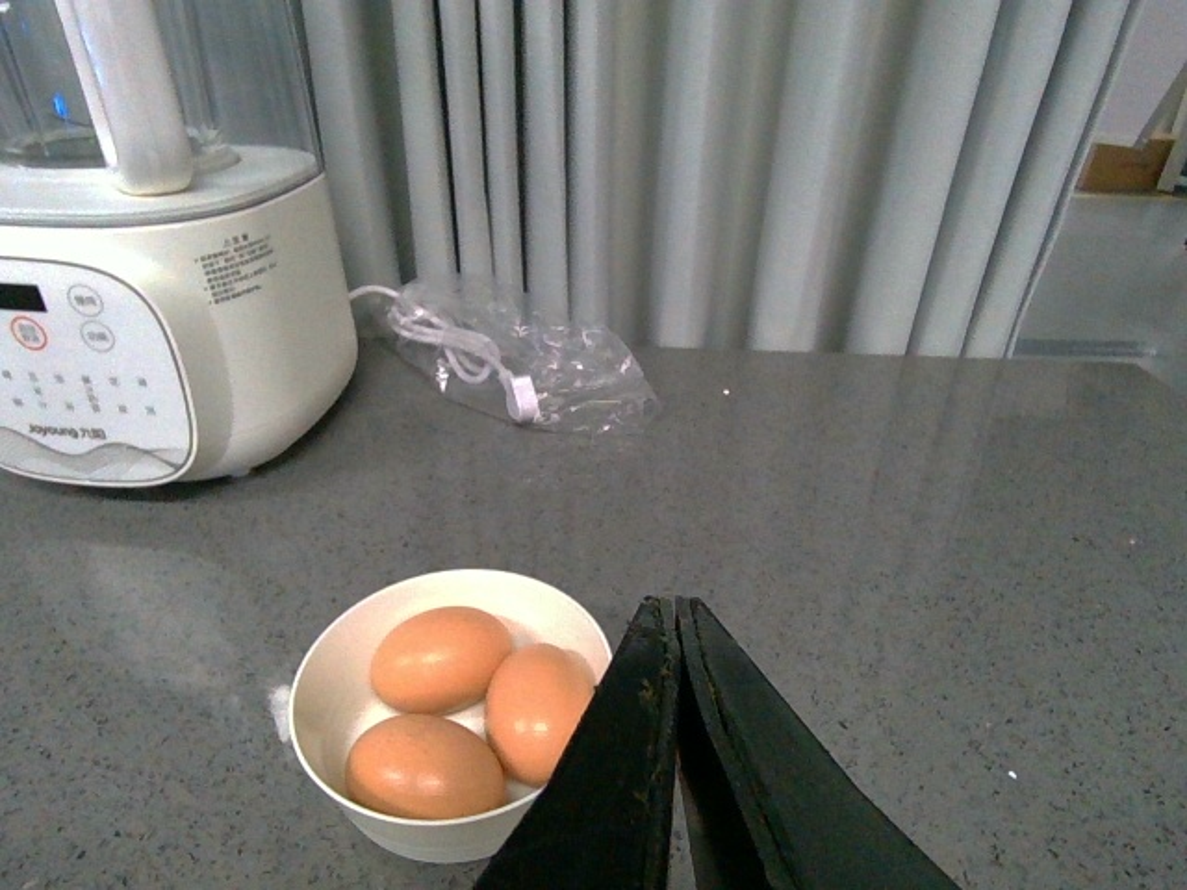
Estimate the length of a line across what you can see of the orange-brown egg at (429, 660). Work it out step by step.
Actual span: about 5.2 cm
Opposite edges: (373, 660), (501, 660)
Span in the image = 501 - 373 = 128 px
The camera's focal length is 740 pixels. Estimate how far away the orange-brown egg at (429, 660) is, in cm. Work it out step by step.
Distance = focal length * actual span / span in the image = 740 * 5.2 / 128 = 30.1 cm
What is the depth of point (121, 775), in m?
0.289
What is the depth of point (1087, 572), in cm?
40.6
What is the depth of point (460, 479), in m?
0.478
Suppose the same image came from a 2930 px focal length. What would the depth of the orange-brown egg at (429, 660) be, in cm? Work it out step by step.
Distance = focal length * actual span / span in the image = 2930 * 5.2 / 128 = 119.0 cm
